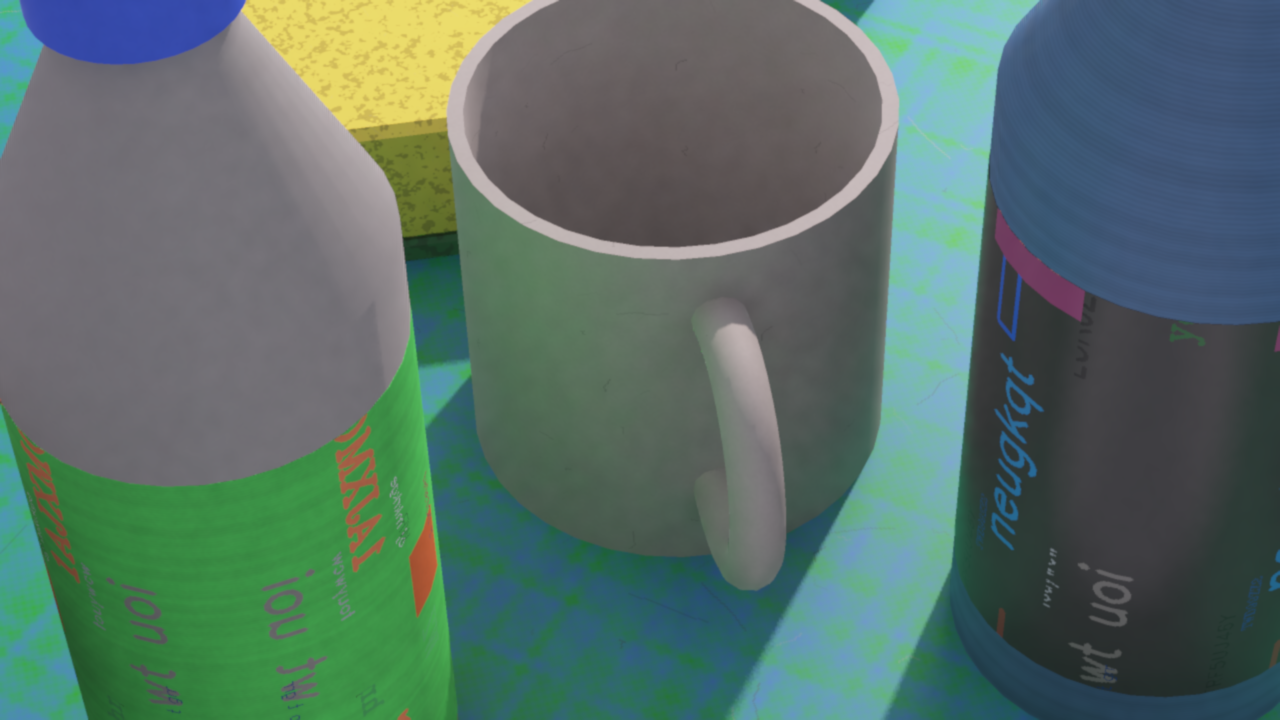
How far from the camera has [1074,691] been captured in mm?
472

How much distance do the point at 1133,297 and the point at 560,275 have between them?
0.109m

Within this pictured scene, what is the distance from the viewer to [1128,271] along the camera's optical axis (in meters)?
0.400

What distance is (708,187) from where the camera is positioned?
0.549m

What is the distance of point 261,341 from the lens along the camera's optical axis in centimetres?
36.3

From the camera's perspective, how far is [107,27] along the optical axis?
33.8 cm

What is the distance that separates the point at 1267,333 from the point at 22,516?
249mm

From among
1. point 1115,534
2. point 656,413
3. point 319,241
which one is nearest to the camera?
point 319,241

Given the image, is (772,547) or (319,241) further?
(772,547)

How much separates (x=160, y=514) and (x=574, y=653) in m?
0.133

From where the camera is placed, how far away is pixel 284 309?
36.4 centimetres

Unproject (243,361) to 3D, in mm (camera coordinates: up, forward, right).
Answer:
(0, 363, -54)

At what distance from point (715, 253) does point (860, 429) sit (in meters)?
0.073

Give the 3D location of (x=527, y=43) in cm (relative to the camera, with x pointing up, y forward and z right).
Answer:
(6.0, 50.8, -2.1)

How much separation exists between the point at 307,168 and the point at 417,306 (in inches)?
7.78

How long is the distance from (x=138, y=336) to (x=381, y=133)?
0.629 feet

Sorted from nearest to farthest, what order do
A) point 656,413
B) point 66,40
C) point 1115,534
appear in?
point 66,40 < point 1115,534 < point 656,413

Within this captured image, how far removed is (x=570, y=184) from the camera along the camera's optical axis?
1.775 feet

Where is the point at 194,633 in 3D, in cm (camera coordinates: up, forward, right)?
(-4.1, 39.9, -6.7)

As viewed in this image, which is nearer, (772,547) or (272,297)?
(272,297)

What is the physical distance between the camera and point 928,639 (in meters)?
0.496

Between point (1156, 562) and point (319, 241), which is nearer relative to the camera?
point (319, 241)

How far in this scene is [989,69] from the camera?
61.3 centimetres
